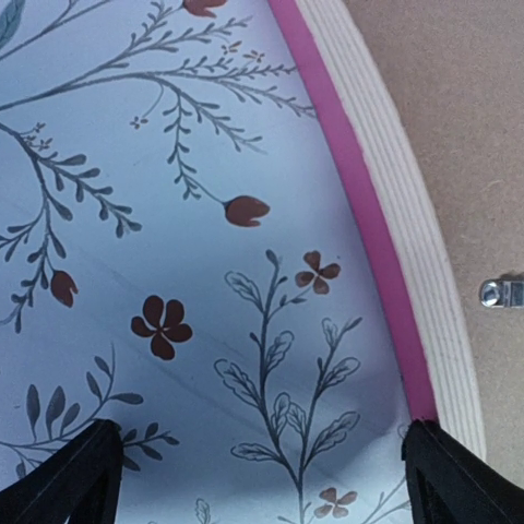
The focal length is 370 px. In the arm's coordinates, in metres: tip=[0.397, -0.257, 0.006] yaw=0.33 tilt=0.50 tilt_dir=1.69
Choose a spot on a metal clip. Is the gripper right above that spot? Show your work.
Metal clip: at (516, 294)
Where the gripper would land: (260, 436)
Error right in the picture ~ 0.090 m
Error up in the picture ~ 0.039 m
Picture right, in the arm's axes = (cos(yaw), sin(yaw)) = (cos(0.33), sin(0.33)) = (0.946, 0.324)
Picture up, in the arm's axes = (-sin(yaw), cos(yaw)) = (-0.324, 0.946)
Move = error right * picture right + error up * picture up = 0.090 * (0.946, 0.324) + 0.039 * (-0.324, 0.946) = (0.073, 0.066) m
Target = tip + move = (0.397, -0.257) + (0.073, 0.066) = (0.470, -0.191) m
Length of the move = sqrt(0.073**2 + 0.066**2) = 0.098 m
Lined up (within 0.02 m)? 0.098 >= 0.02, so no
